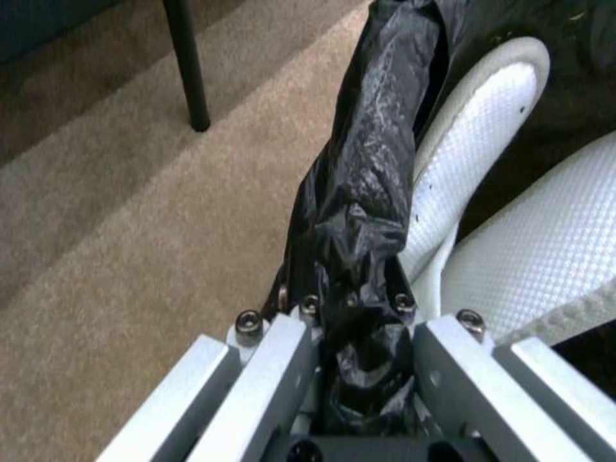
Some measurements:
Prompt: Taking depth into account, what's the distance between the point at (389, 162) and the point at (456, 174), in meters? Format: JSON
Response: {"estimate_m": 0.068}

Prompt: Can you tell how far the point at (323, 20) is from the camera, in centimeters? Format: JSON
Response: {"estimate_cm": 54.6}

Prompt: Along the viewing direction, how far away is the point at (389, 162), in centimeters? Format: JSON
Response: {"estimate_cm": 11.8}

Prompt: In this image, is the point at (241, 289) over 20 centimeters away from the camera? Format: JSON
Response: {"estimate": true}

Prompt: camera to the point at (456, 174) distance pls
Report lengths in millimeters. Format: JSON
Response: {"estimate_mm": 166}

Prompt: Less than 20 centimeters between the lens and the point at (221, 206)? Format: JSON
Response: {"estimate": false}

